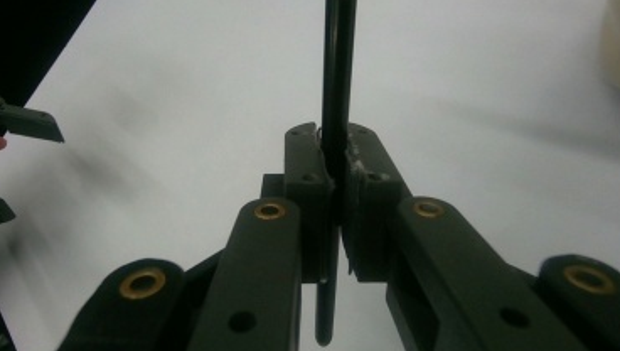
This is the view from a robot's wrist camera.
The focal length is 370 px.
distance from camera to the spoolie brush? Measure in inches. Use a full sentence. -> No spoolie brush in view, so I can't say.
